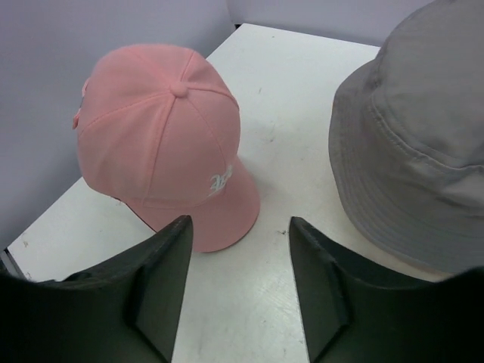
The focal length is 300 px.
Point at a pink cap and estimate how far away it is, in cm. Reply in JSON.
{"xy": [156, 121], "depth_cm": 26.1}
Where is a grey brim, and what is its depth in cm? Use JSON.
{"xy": [392, 228], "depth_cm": 27.4}
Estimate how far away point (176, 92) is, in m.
0.263
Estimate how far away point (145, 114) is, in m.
0.259
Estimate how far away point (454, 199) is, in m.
0.205
